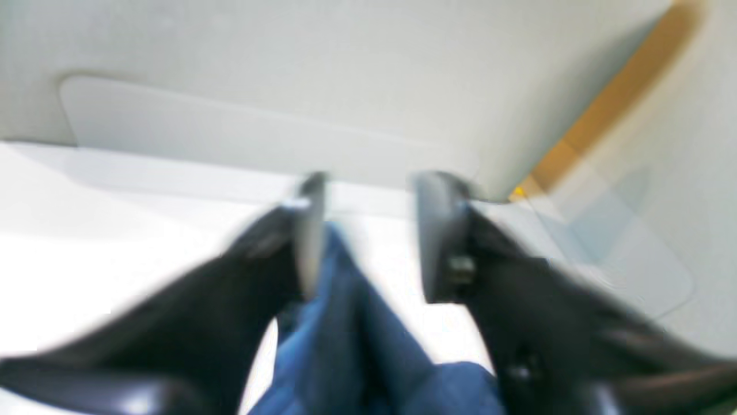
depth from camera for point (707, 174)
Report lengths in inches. Close to 15.9in.
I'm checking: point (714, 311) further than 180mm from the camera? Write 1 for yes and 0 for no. 1
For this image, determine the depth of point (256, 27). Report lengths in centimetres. Maybe 30.7cm.
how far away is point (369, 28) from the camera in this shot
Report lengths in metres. Somewhere near 0.323m.
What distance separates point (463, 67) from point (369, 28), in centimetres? Close to 12.1cm.
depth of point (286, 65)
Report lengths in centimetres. Maybe 34.0cm.
